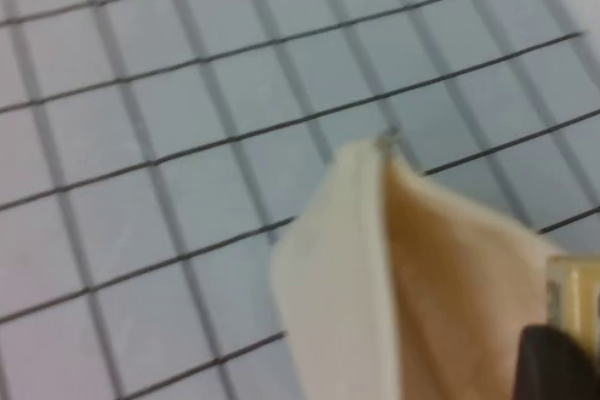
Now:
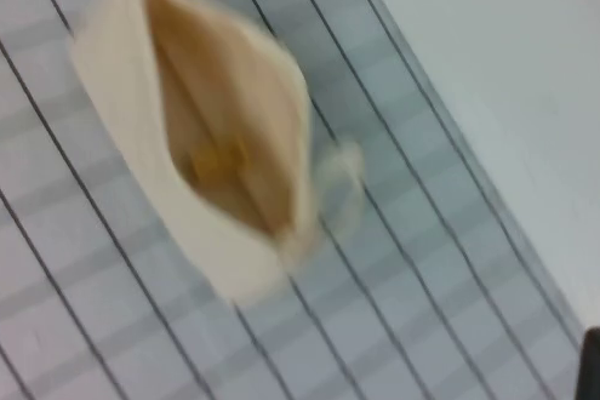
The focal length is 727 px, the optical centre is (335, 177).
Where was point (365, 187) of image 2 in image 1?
out of view
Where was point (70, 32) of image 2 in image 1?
[276, 249]
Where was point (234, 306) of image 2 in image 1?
out of view
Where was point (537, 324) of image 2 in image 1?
out of view
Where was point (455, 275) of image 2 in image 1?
out of view
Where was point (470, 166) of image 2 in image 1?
out of view
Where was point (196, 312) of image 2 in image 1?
out of view
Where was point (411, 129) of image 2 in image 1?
out of view
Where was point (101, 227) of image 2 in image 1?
out of view
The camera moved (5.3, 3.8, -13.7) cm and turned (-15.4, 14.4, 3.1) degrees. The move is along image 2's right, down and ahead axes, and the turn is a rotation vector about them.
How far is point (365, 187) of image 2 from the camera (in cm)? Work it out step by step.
Match in image 1: out of view, so can't triangulate
Depth by eye ≈ 50.3 cm
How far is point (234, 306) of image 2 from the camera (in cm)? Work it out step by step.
Match in image 1: out of view, so can't triangulate
Depth by eye ≈ 44.9 cm
